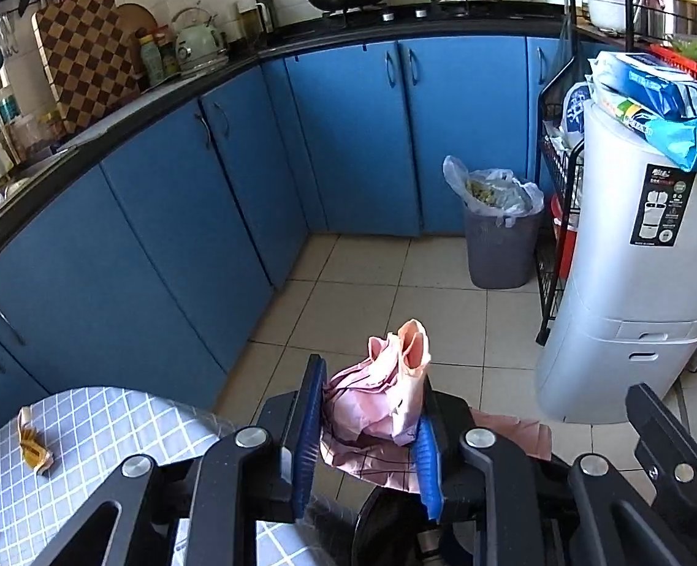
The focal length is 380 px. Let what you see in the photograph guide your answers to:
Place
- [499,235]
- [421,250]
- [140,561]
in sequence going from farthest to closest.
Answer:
1. [421,250]
2. [499,235]
3. [140,561]

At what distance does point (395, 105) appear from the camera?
42.41 inches

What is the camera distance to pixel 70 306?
57.1 cm

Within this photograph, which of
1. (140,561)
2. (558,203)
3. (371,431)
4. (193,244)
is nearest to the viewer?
(140,561)

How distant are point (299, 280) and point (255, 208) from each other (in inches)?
13.53

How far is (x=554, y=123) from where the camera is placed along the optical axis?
33.90 inches

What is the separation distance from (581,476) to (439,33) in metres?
1.15

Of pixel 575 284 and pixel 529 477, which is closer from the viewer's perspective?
pixel 529 477

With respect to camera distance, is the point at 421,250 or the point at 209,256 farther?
the point at 421,250

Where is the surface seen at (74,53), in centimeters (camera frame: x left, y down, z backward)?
(82.4, -67.5, -74.4)

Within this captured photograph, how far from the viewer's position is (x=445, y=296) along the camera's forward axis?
1.20 m

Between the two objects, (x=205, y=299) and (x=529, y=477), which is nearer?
(x=529, y=477)

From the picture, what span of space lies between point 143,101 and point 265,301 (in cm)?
74.8

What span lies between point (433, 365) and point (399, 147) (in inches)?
27.32

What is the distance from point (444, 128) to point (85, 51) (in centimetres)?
117.1

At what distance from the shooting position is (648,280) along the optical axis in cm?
47.2

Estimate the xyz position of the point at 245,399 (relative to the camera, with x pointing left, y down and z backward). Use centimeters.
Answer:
(30.3, 34.1, -104.7)

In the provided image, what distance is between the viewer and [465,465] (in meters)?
0.07

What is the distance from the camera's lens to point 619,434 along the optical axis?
0.72 m

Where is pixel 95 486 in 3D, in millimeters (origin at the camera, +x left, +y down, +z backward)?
(246, 196, -266)

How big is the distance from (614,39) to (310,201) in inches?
46.17

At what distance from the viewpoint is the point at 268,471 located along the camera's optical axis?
0.07m

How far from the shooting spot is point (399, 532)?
1.301ft
